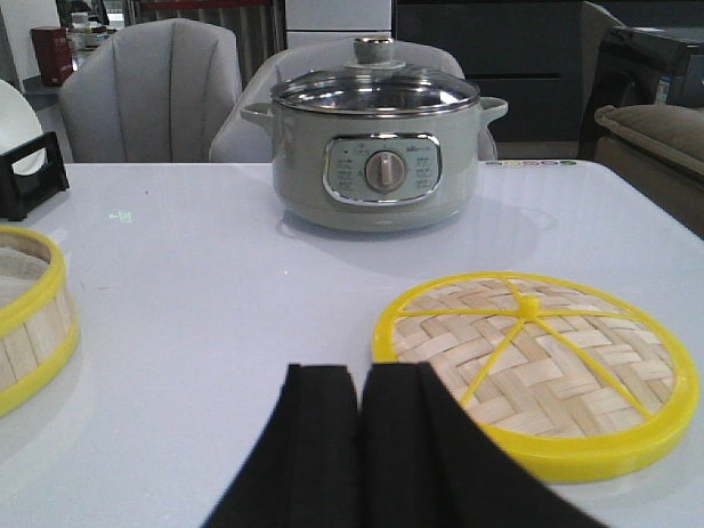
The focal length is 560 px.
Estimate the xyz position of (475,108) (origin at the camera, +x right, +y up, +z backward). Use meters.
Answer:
(0.132, 0.167, -0.603)

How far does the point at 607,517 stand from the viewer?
0.989 feet

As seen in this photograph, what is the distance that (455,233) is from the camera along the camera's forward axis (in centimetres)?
63.0

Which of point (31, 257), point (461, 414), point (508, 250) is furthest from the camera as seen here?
point (508, 250)

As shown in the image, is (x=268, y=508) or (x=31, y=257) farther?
(x=31, y=257)

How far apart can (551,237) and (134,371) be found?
0.44 m

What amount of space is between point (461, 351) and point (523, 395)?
5.0 cm

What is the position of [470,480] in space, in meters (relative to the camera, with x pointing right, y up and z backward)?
(0.016, -0.030, -0.079)

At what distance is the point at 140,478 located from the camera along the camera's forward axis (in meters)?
0.33

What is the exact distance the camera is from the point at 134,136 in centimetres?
148.9

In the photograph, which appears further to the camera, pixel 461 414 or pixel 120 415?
pixel 120 415

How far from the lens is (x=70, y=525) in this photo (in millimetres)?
300

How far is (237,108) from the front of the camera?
3.127 ft

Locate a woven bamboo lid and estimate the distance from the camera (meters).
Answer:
(540,363), 0.363 meters

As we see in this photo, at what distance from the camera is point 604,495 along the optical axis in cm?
31.4

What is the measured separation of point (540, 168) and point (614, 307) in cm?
43.8

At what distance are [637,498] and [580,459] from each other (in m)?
0.04

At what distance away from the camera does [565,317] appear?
0.41 meters
